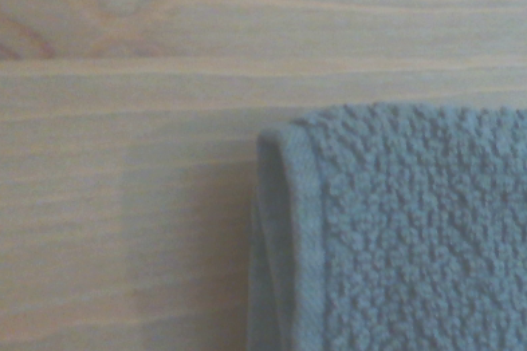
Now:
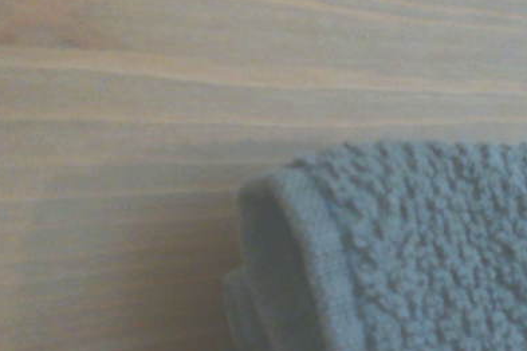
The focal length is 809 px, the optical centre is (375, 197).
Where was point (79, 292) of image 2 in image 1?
[154, 237]
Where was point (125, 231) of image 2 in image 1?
[185, 192]
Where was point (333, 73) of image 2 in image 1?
[348, 60]
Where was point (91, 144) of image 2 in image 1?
[158, 128]
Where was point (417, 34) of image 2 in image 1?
[423, 22]
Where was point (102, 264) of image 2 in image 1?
[169, 217]
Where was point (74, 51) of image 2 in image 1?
[143, 60]
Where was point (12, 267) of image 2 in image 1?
[106, 220]
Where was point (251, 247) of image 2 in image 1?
[274, 203]
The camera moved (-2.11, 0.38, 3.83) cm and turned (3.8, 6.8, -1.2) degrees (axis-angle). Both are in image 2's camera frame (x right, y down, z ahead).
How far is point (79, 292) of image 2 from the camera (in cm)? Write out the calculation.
Match in image 1: (154, 237)
Lens distortion: small
Corrected for the turn = (154, 237) rotated by (-3.8, -6.8, 1.2) degrees = (44, 288)
Parallax in x = 44 − 79 = -35 px
Pixels from centre = 44 − 375 = -331 px
Depth = (focal length × move right − pixels from centre × move ahead) ÷ parallax = (809 × (-2.11) − (-331) × 3.83) ÷ (-35) = (-1706.99 − (-1267.73)) ÷ (-35) = -439.26 ÷ (-35) = 12.6 cm
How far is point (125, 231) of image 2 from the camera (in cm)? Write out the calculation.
Match in image 1: (185, 192)
Lens distortion: small
Corrected for the turn = (185, 192) rotated by (-3.8, -6.8, 1.2) degrees = (79, 241)
Parallax in x = 79 − 125 = -46 px
Pixels from centre = 79 − 375 = -296 px
Depth = (focal length × move right − pixels from centre × move ahead) ÷ parallax = (809 × (-2.11) − (-296) × 3.83) ÷ (-46) = (-1706.99 − (-1133.68)) ÷ (-46) = -573.31 ÷ (-46) = 12.5 cm
